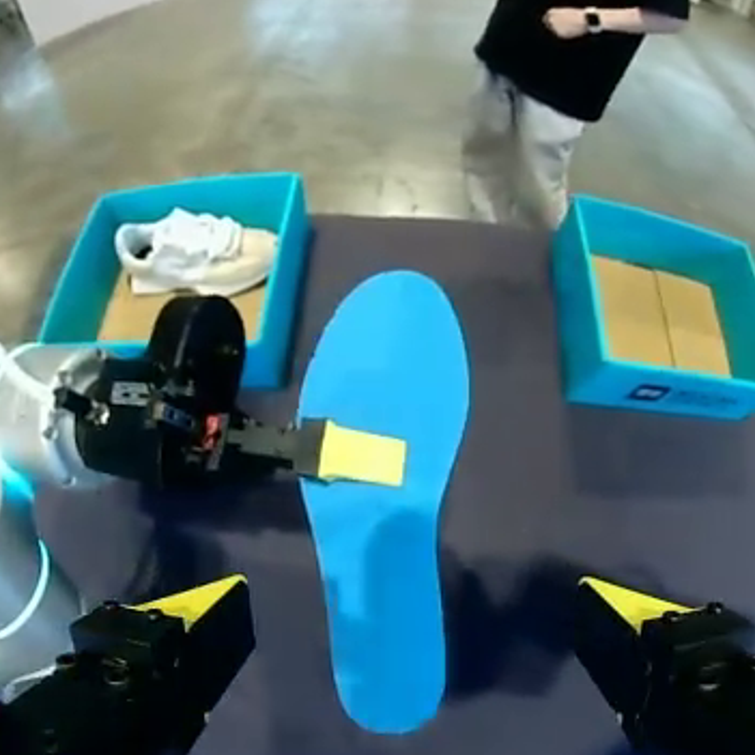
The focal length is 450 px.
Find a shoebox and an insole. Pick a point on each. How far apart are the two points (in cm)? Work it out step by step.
Shoebox: pixel (665, 312), depth ≈ 71.5 cm
Insole: pixel (388, 375), depth ≈ 23.3 cm
Gap across the image ≈ 49.8 cm
Depth gap = 71.5 - 23.3 = 48.2 cm
Straight-line distance = √(gap across the image² + depth gap²) = √(49.8² + 48.2²) = 69.3 cm
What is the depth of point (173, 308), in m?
0.216
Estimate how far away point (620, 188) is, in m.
1.913
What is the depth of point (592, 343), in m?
0.560
